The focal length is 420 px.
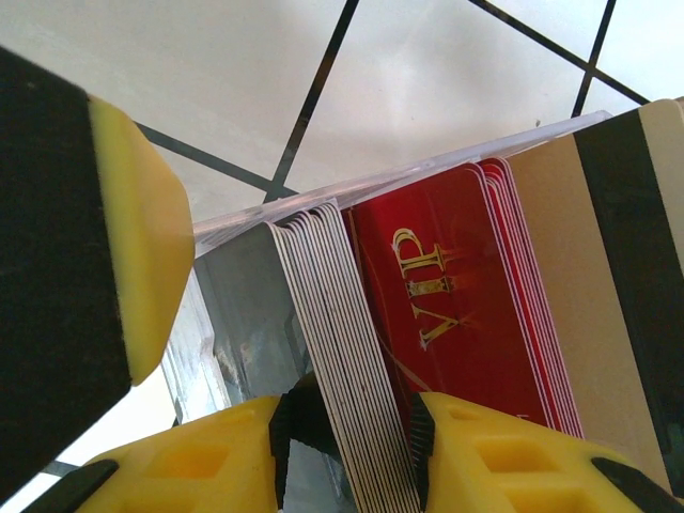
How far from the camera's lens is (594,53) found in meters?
0.174

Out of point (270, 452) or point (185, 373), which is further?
point (185, 373)

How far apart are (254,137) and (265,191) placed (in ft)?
0.060

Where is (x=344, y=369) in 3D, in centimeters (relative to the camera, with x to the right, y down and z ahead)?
(0.1, 2.5, 9.8)

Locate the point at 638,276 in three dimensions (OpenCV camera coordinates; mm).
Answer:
(59, 3, 83)

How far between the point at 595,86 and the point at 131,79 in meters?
0.177

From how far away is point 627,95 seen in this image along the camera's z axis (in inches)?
7.00

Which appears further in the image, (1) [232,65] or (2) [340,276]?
(1) [232,65]

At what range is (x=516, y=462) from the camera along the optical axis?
71 millimetres

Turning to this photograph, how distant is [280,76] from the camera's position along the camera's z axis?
140 mm

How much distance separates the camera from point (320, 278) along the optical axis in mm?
99

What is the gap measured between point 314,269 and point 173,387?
0.212 feet

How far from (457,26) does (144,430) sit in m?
0.176

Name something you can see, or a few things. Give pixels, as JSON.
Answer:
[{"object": "tan striped card", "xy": [625, 246]}]

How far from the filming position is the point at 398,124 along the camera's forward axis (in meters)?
0.150

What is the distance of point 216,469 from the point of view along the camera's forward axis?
2.76 inches

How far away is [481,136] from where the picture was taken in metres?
0.159

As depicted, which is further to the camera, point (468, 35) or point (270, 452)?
point (468, 35)
